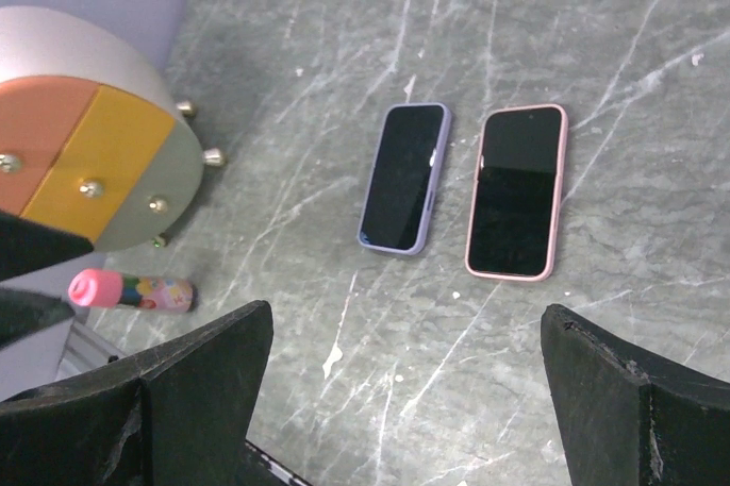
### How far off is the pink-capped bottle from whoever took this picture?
19.8 in.

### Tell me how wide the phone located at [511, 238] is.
3.0 in.

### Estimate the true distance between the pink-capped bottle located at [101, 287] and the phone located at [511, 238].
17.6 in.

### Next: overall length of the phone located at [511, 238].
5.9 in.

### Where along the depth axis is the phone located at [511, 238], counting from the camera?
15.3 in.

